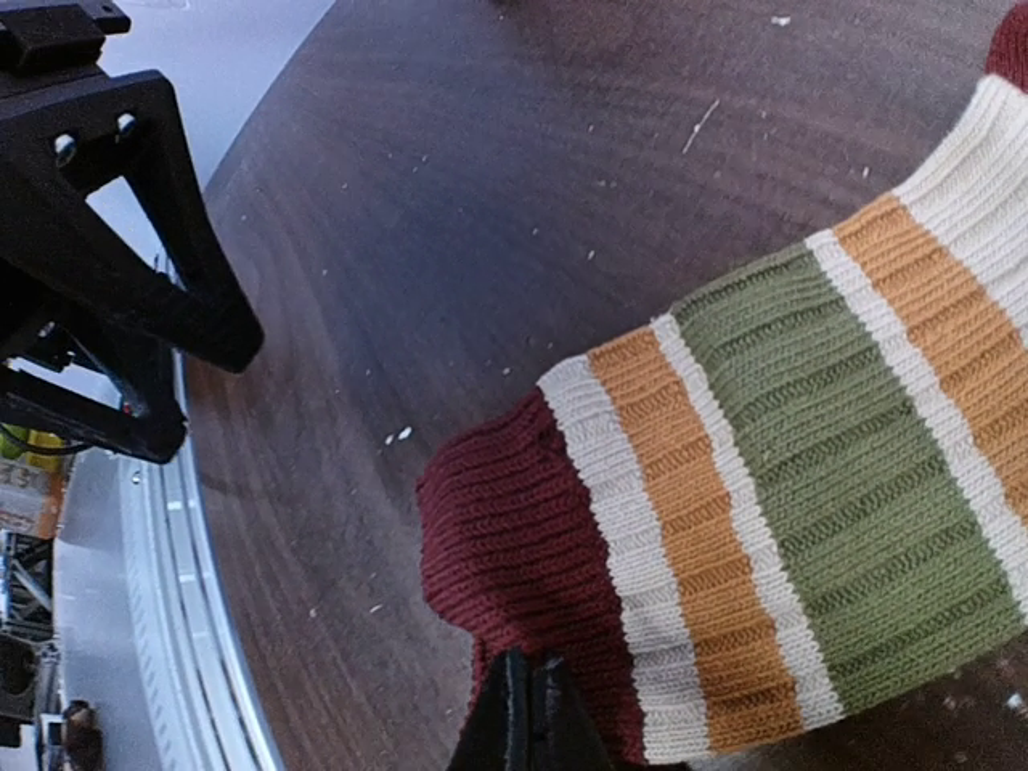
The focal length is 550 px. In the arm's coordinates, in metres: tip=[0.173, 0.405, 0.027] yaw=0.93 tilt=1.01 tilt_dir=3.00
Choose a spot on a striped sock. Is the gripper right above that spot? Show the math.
Striped sock: at (771, 484)
Spot straight below the gripper: (573, 667)
Error right in the picture ≈ 0.046 m
Error up in the picture ≈ 0.030 m
Picture right, in the arm's axes = (cos(yaw), sin(yaw)) = (cos(0.93), sin(0.93)) = (0.598, 0.802)
Picture up, in the arm's axes = (-sin(yaw), cos(yaw)) = (-0.802, 0.598)
Move = error right * picture right + error up * picture up = 0.046 * (0.598, 0.802) + 0.030 * (-0.802, 0.598) = (0.003, 0.055) m
New position = tip + move = (0.173, 0.405) + (0.003, 0.055) = (0.176, 0.460) m
Length of the move = sqrt(0.003^2 + 0.055^2) = 0.055 m
Lined up (within 0.02 m)? 0.055 >= 0.02, so no
